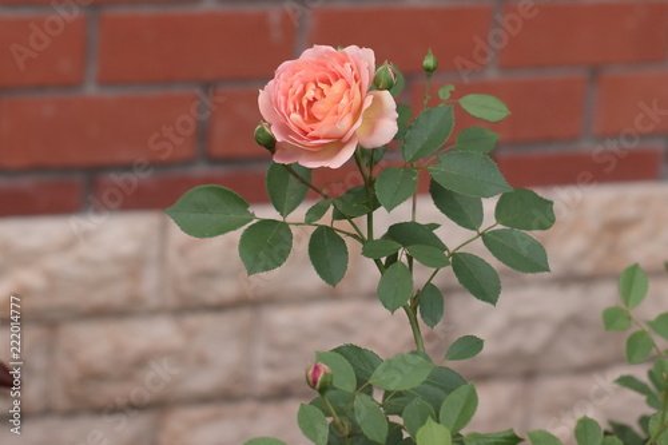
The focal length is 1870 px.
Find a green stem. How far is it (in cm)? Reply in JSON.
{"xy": [325, 197], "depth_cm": 128.8}
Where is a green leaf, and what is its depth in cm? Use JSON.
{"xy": [210, 211], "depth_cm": 128.6}
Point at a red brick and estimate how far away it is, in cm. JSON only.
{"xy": [193, 46], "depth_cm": 204.2}
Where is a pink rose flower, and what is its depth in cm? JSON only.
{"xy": [326, 107], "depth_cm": 124.1}
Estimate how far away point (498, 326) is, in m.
2.289
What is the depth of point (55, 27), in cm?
196.6
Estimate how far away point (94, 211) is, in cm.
206.0
